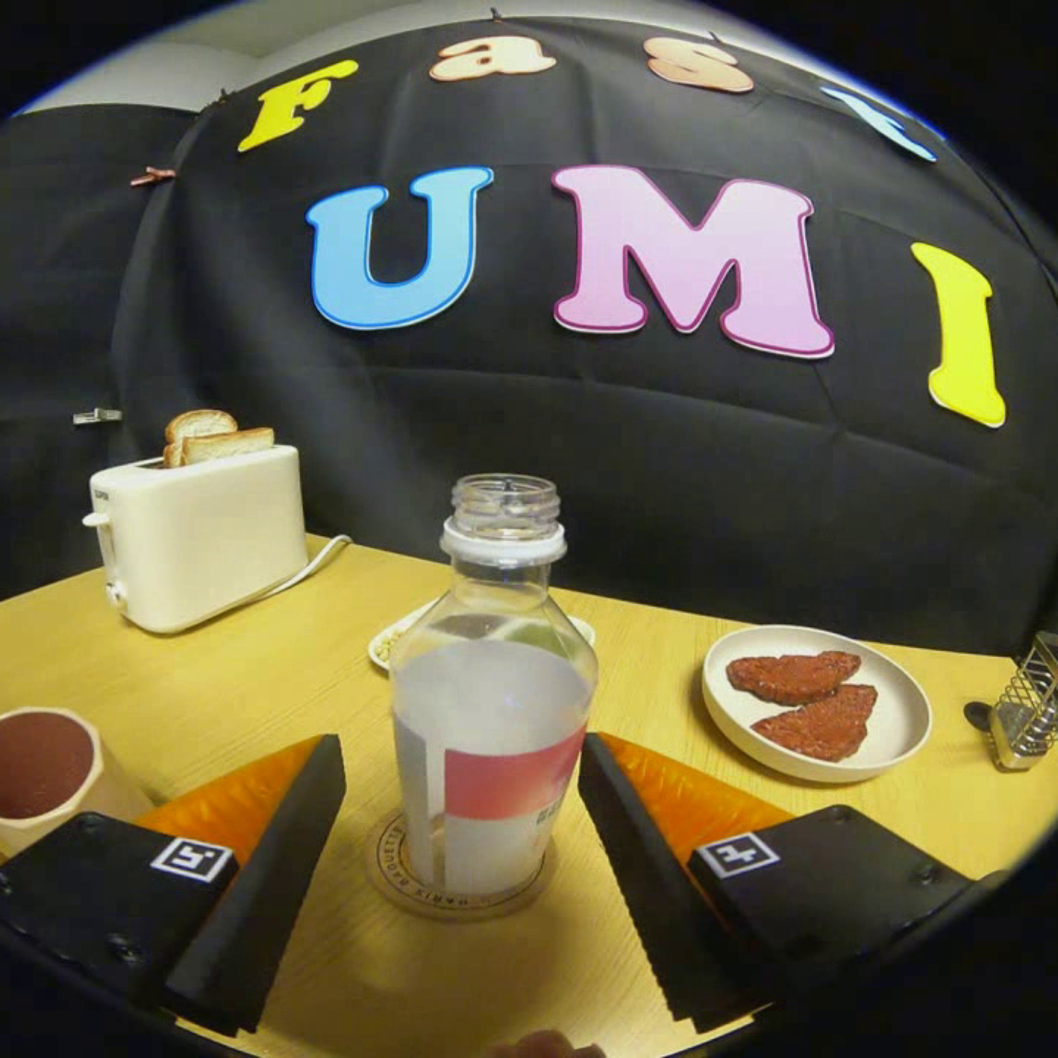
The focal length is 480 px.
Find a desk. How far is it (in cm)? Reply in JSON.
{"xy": [222, 676], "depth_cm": 32.3}
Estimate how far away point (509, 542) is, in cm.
10.5
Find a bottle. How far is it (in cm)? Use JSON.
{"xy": [491, 706], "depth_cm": 10.4}
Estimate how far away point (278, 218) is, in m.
0.592
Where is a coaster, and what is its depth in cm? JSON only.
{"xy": [457, 900], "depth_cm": 14.0}
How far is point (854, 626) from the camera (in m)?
0.466
